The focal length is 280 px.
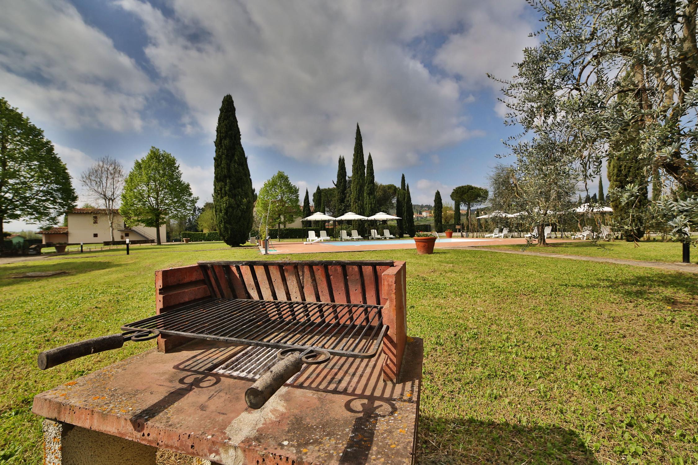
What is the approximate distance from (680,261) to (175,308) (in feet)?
44.2

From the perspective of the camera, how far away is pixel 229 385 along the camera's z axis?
1767 millimetres

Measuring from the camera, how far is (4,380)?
3.22 metres

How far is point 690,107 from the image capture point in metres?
3.24

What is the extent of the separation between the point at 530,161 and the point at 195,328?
558cm

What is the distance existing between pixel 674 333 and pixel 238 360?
5692 mm

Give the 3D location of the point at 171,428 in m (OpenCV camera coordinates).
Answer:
(-0.86, 0.95, 1.35)

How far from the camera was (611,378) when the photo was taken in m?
3.11

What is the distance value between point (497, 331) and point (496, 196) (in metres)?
24.1

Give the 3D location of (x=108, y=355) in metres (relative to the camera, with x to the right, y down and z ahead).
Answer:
(-3.34, 1.70, 3.88)

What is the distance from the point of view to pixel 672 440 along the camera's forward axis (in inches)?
91.4

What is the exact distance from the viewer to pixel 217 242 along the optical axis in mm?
34094

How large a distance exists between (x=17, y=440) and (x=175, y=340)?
1598 millimetres

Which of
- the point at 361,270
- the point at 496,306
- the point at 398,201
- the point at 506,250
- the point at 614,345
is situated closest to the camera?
the point at 361,270

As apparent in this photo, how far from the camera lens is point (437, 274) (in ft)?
25.4

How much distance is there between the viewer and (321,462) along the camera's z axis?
1.09 meters

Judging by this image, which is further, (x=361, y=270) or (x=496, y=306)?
(x=496, y=306)

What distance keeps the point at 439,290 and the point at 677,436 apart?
4090 mm

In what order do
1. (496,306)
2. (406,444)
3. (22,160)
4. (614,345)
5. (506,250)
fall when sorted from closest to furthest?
(406,444)
(614,345)
(496,306)
(506,250)
(22,160)

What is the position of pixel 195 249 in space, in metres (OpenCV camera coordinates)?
(-10.56, 1.19, 19.20)

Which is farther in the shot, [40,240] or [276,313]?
[40,240]

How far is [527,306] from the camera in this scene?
17.1 ft
